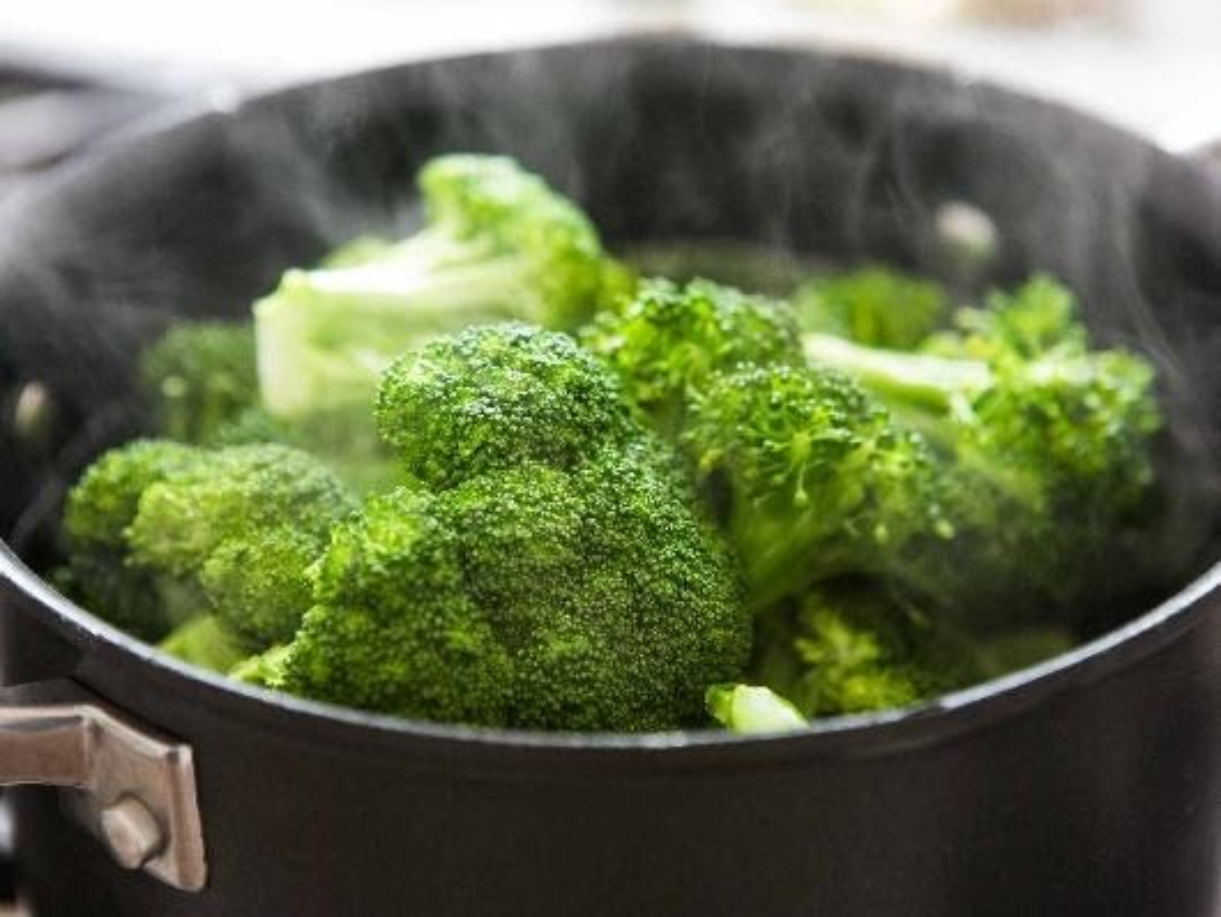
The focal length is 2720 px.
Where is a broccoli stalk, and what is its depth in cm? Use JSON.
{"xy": [429, 284], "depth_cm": 49.7}
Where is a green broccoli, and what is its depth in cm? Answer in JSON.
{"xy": [519, 561], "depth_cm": 41.9}
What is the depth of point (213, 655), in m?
0.451
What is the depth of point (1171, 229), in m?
0.508
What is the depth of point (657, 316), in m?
0.464
